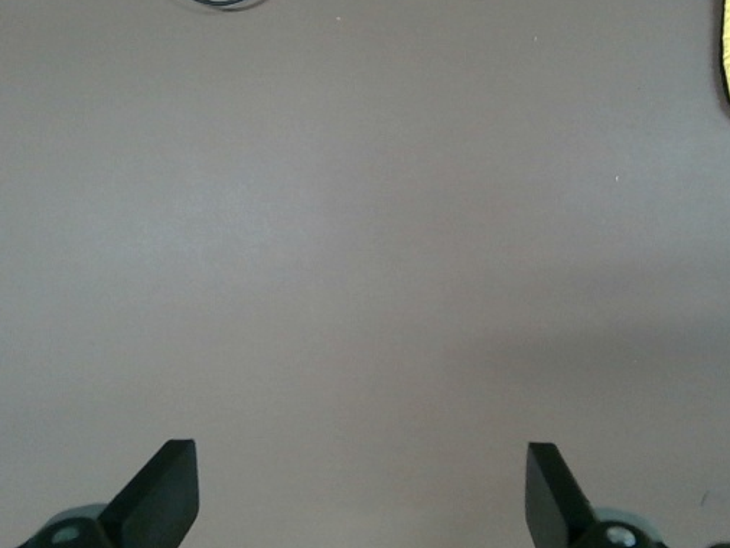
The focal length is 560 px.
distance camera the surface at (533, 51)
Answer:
About 60.7 cm from the camera.
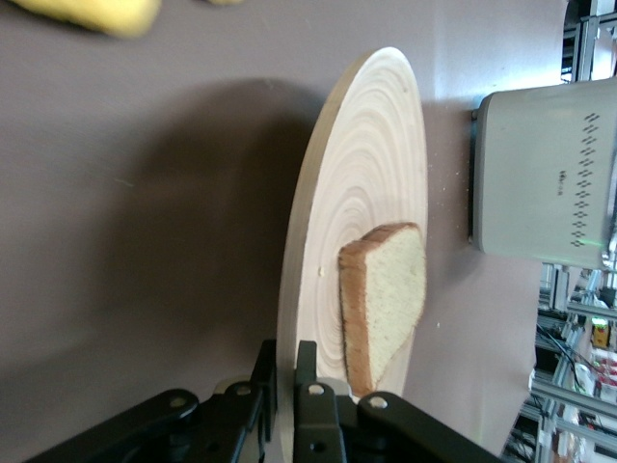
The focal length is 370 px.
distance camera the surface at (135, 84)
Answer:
About 18.5 cm from the camera.
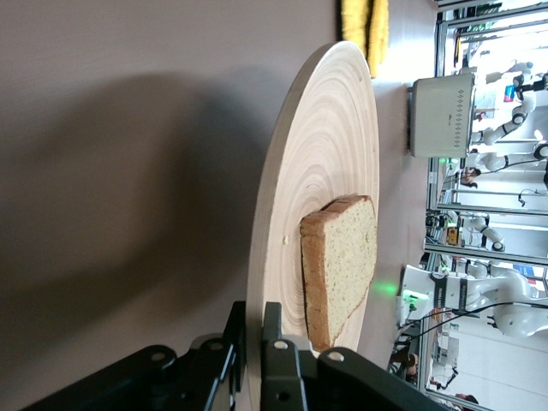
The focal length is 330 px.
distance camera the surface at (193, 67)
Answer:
About 24.6 cm from the camera.
